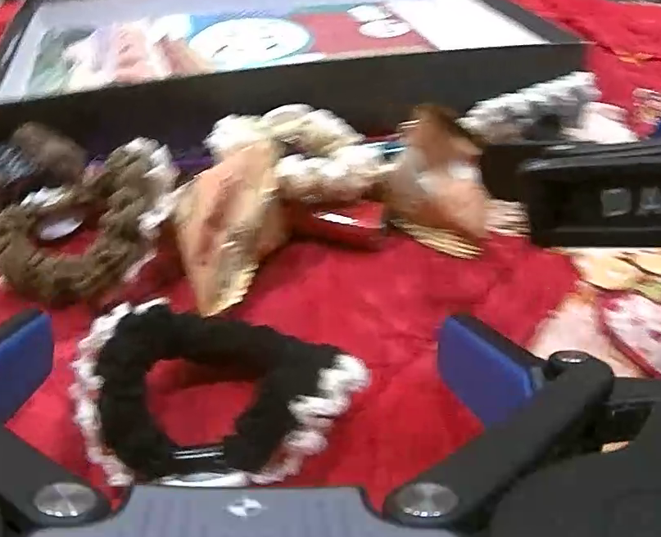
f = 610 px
Query: What's the distance to point column 249, row 263 from the camera position (mm)? Tell me briefly.
Result: The camera is 209 mm from point column 249, row 263.
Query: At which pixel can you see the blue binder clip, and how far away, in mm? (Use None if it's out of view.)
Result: None
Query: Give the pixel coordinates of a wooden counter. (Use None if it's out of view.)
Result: None
Query: Point to the shallow black box, then give the depth in mm. (Use None if it's out of view.)
Result: column 282, row 87, 270 mm
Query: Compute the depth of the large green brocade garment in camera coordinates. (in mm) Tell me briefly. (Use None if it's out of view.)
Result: None
